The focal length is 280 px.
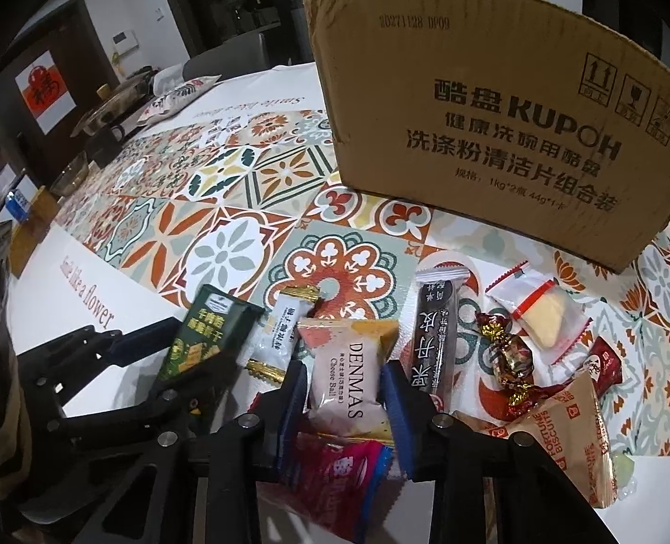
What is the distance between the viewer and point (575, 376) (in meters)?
0.103

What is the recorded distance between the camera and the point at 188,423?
0.308 ft

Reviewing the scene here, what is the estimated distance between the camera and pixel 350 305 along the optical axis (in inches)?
6.15

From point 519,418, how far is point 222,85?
0.850m

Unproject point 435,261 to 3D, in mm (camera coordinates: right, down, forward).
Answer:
(61, -7, 162)

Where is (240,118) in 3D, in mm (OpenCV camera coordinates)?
(-147, -240, 368)

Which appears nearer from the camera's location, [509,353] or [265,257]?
[509,353]

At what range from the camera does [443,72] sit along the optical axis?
101 mm

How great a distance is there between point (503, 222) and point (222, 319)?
18.9 centimetres

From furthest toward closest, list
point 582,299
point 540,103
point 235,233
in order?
point 235,233 → point 582,299 → point 540,103

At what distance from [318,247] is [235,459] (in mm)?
145

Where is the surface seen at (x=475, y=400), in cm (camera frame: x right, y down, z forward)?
(6.9, 6.2, 11.4)

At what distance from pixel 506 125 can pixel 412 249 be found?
0.095 metres

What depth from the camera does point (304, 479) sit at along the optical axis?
0.089 m

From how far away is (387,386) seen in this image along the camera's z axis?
3.92 inches

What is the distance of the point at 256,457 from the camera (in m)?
0.059

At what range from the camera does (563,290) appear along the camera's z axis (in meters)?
0.123

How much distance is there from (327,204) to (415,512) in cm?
20.5

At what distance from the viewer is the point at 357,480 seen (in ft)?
0.280

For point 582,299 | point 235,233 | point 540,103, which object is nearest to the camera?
point 540,103

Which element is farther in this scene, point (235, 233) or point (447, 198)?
point (235, 233)

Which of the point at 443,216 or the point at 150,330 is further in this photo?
the point at 443,216

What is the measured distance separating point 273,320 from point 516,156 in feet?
0.530
